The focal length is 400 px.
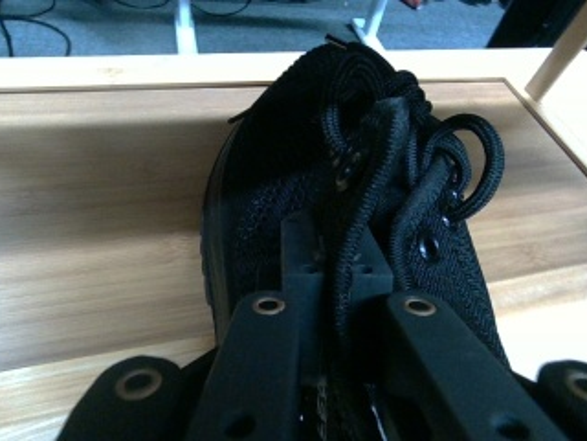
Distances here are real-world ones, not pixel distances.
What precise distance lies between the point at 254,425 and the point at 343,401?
36 millimetres

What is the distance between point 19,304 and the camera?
18.1 cm

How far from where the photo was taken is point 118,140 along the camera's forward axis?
0.249 metres

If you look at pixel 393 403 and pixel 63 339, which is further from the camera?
pixel 63 339

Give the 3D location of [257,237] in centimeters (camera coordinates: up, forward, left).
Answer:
(-0.6, 13.3, 1.2)

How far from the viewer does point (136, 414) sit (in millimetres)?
52

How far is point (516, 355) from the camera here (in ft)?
0.706

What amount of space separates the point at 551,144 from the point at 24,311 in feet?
1.240

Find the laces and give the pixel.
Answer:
(422, 199)

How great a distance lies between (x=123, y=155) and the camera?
0.244 metres

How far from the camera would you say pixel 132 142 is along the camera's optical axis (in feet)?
0.823

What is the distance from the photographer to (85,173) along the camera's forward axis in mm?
230

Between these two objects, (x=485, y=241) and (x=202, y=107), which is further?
(x=202, y=107)

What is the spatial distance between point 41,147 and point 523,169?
33.1cm

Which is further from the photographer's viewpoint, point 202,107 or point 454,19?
point 454,19

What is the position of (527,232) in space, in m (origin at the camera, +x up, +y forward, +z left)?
(-0.008, 0.265, -0.153)

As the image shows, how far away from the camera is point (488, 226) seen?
0.859ft
